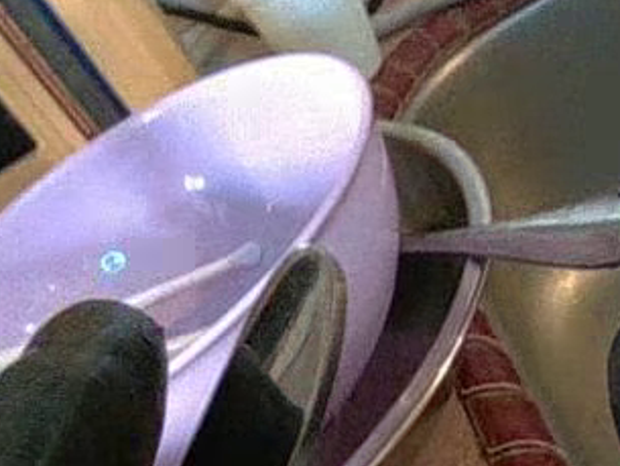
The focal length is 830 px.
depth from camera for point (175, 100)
About 250 mm

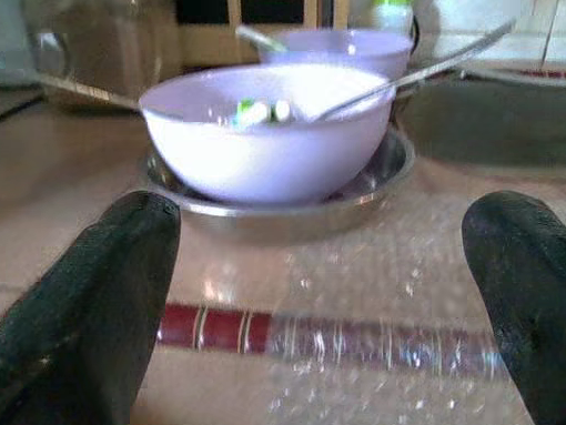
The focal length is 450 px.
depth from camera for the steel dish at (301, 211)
About 216 mm

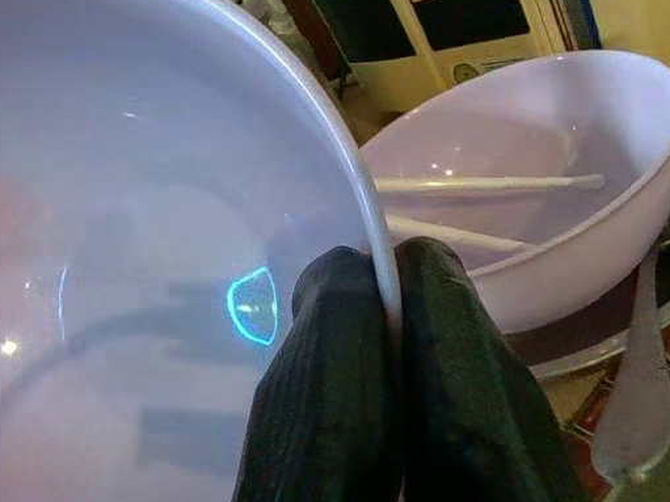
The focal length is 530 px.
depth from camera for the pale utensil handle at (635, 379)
About 130 mm

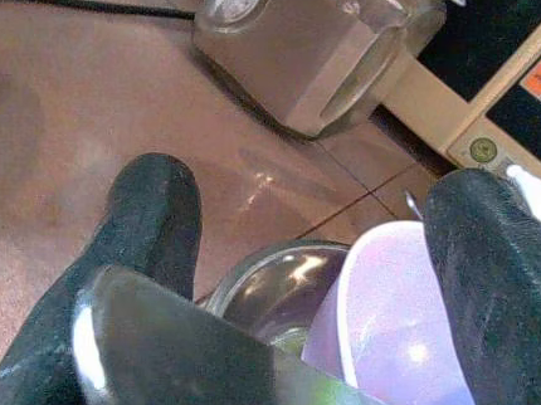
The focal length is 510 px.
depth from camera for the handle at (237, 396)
About 58 mm

